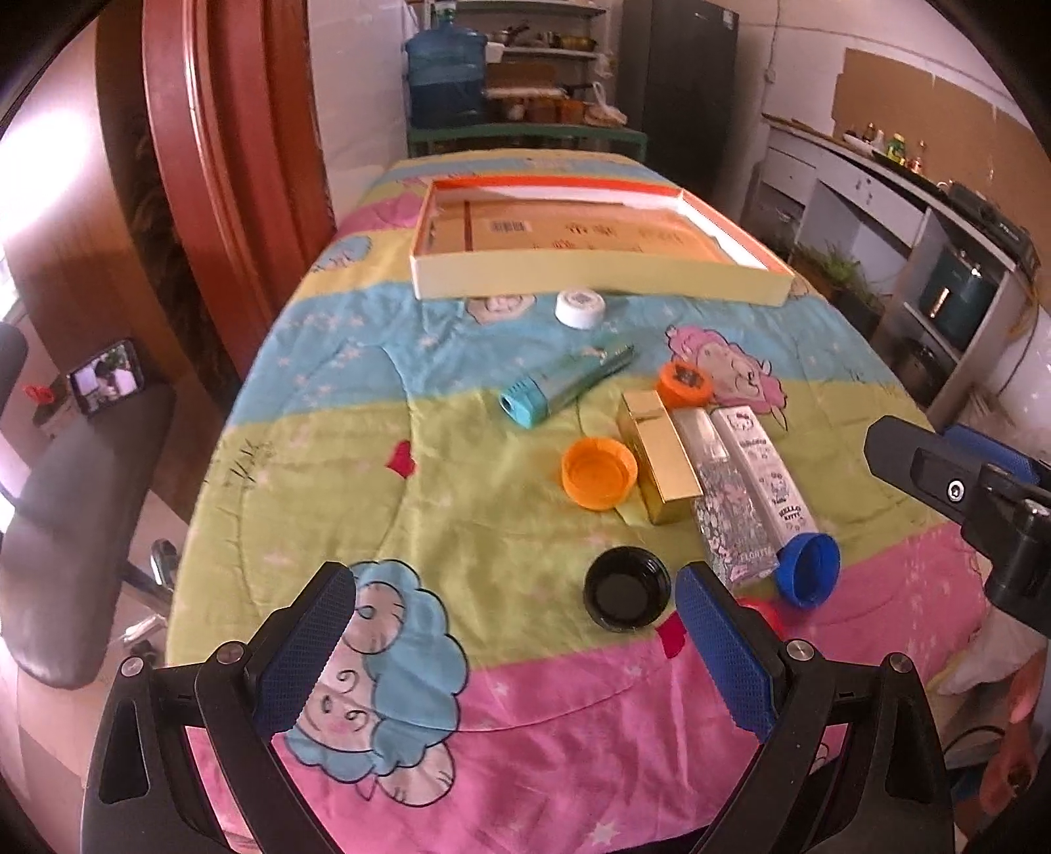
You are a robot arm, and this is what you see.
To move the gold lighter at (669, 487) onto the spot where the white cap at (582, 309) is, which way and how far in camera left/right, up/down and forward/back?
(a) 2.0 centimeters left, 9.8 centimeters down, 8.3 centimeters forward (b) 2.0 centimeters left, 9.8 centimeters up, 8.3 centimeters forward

(b) 2.0 centimeters left, 9.8 centimeters up, 8.3 centimeters forward

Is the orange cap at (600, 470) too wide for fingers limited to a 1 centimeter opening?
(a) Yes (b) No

(a) Yes

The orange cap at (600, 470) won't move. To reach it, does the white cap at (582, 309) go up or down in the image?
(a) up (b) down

(b) down

